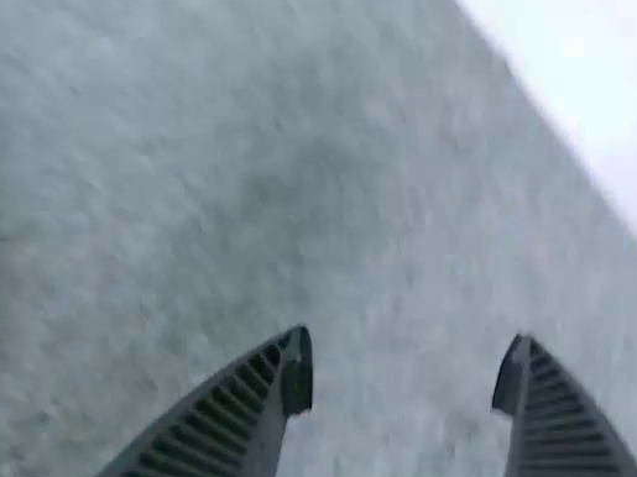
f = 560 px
In terms of distance to the camera, between the point at [179, 328] and the point at [355, 121] the larger belongs to the point at [355, 121].
In terms of distance to the camera, between the point at [142, 286] and the point at [452, 247] the larger belongs to the point at [452, 247].
In terms of distance to the camera, between the point at [445, 52] and the point at [601, 446] the larger belongs to the point at [445, 52].
